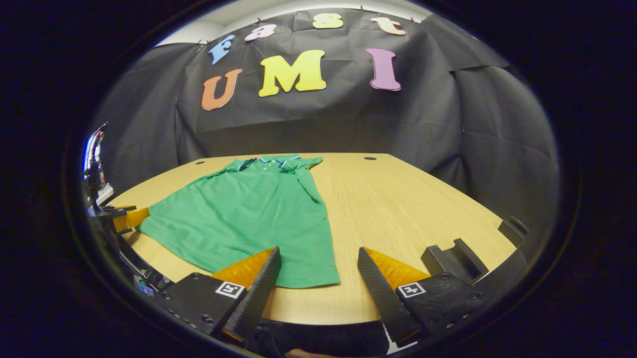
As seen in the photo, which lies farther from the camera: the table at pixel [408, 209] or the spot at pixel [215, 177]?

spot at pixel [215, 177]

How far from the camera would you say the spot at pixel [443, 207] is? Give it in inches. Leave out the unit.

10.1

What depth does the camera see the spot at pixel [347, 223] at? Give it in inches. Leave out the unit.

9.4

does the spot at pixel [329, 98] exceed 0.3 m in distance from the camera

Yes.

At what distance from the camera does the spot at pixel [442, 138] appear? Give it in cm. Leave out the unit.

58.1

